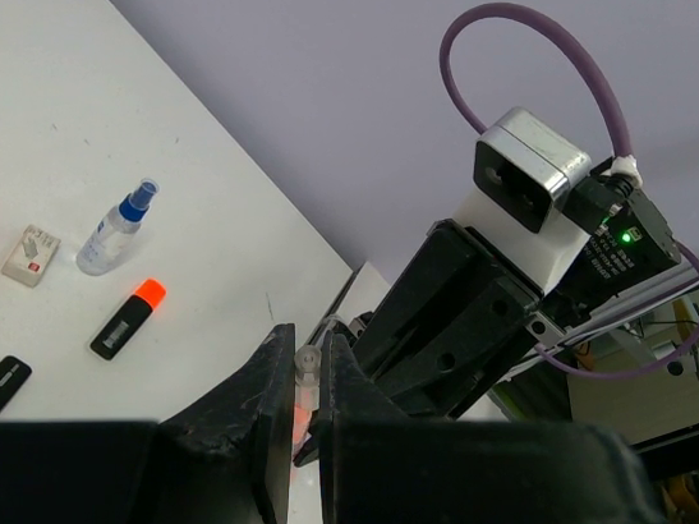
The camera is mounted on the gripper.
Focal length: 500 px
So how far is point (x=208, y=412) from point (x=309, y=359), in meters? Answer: Around 0.05 meters.
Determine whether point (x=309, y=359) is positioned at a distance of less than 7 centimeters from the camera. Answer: No.
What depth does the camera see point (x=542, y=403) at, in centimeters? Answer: Around 329 centimeters.
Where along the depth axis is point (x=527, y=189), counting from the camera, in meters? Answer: Around 0.21 meters.
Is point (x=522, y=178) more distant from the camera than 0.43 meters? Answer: No.
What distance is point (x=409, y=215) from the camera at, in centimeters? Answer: Around 85 centimeters.
